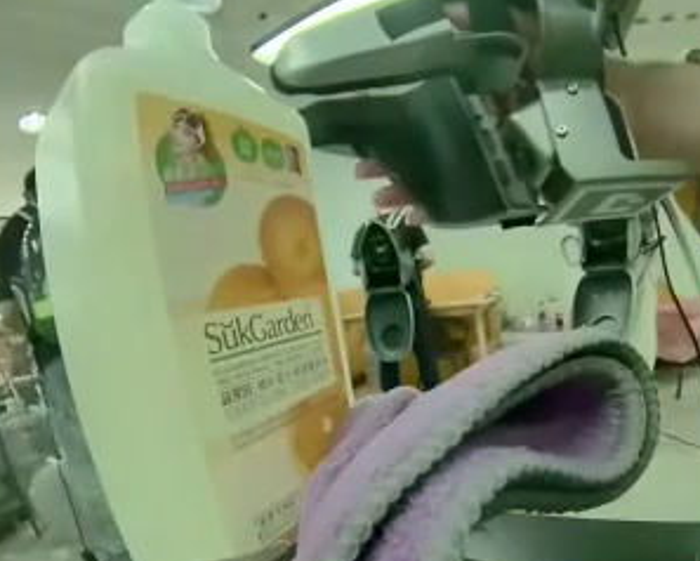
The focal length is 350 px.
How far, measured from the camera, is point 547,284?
324.3 cm

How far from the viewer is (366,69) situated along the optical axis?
0.151 meters

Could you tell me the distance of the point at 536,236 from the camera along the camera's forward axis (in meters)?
3.302

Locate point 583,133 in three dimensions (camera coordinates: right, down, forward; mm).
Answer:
(99, -68, 141)

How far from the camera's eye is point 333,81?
0.508 ft

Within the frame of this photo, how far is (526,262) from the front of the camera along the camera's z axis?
3.343m

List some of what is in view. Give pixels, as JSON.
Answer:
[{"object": "cloth", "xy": [437, 524]}]

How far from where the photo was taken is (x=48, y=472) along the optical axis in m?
1.027

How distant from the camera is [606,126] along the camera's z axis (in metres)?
0.140

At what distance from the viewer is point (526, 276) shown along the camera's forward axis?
3.340 metres
